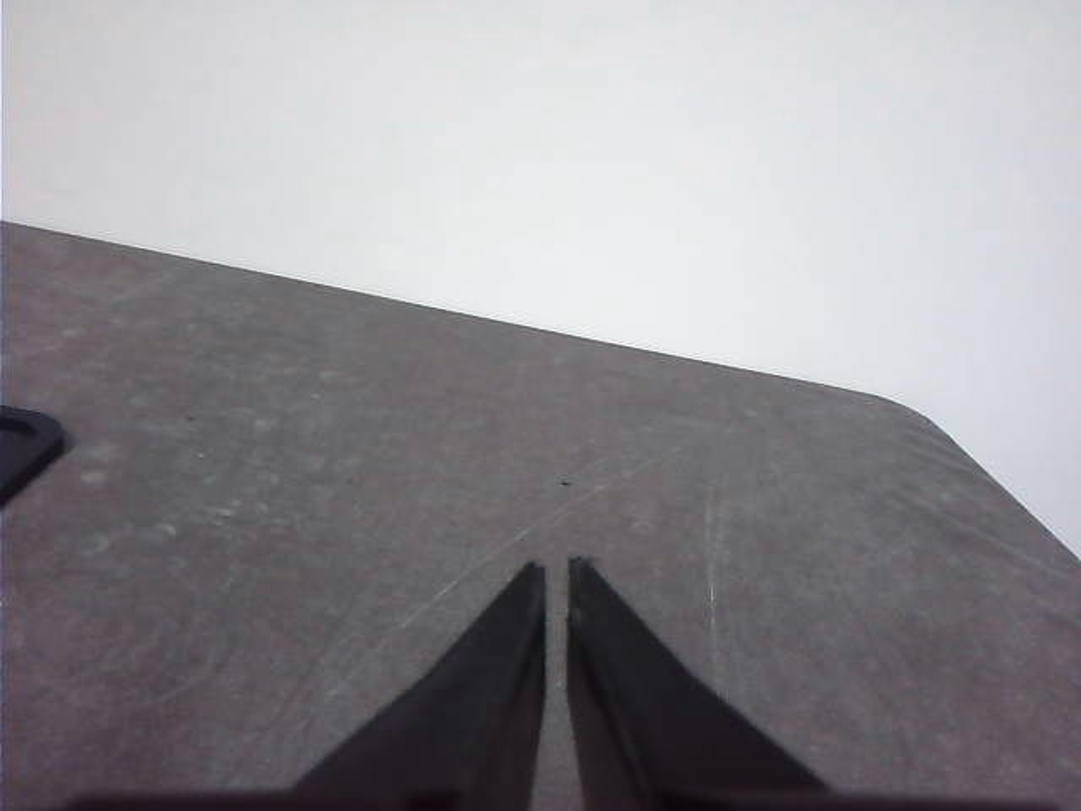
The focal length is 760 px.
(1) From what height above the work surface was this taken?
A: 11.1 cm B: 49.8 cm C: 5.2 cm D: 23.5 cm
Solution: D: 23.5 cm
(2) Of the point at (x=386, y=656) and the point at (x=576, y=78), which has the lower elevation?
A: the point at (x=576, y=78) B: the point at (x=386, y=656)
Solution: B: the point at (x=386, y=656)
